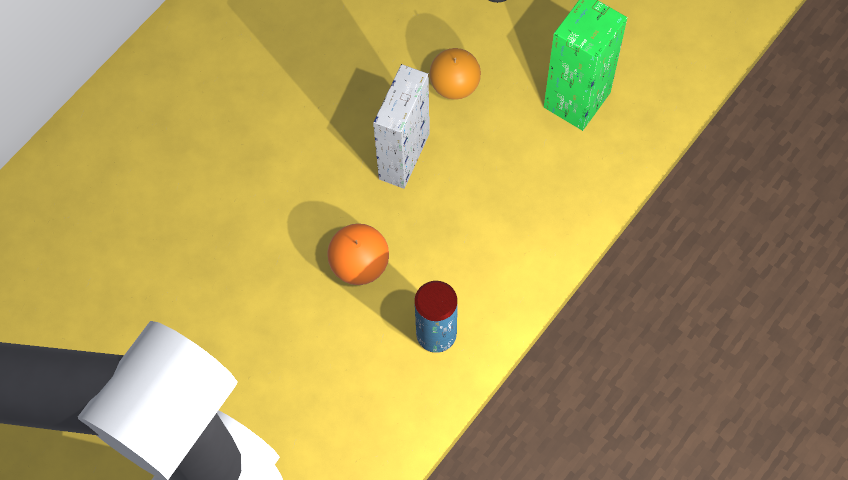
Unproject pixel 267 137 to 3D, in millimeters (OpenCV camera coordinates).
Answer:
(-217, -142, 2027)

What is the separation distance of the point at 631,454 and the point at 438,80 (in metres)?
0.84

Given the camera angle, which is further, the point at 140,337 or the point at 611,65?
the point at 611,65

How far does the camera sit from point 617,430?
99.30 inches

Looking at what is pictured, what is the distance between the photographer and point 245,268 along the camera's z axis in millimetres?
1954

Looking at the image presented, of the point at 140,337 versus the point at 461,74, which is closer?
the point at 140,337

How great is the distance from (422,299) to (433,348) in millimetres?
117

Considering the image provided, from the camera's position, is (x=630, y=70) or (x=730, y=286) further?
(x=730, y=286)

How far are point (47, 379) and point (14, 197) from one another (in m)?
0.64

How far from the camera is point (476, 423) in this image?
2530mm

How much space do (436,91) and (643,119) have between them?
0.952 ft

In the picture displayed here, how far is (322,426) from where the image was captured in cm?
187.1

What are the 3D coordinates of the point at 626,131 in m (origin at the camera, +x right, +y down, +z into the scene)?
(0.280, -0.150, 2.024)

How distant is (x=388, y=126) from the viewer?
183.7 cm

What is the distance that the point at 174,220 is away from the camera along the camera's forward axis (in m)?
1.98

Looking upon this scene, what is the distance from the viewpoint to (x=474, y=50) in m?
2.08

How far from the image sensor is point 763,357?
8.427 ft

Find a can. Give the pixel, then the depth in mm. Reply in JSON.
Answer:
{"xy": [436, 316], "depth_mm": 1784}
